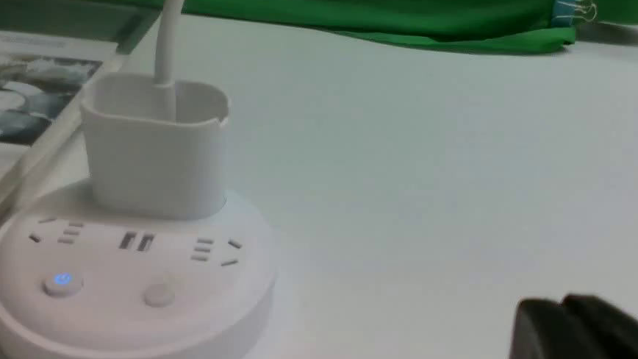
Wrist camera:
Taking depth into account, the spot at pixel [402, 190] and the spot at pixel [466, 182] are 0.047 m apart.
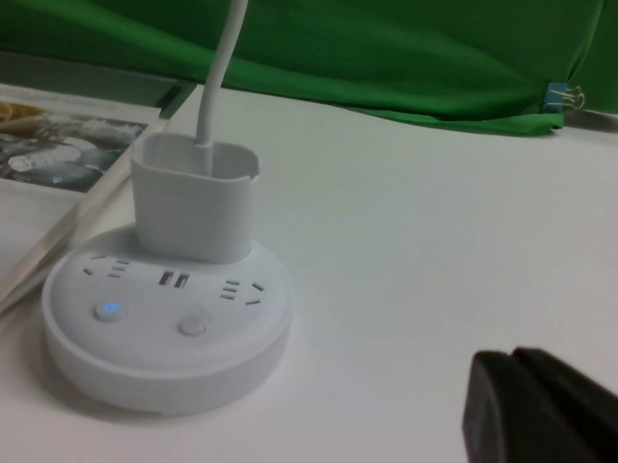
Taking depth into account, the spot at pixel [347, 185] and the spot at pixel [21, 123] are 0.257 m apart.
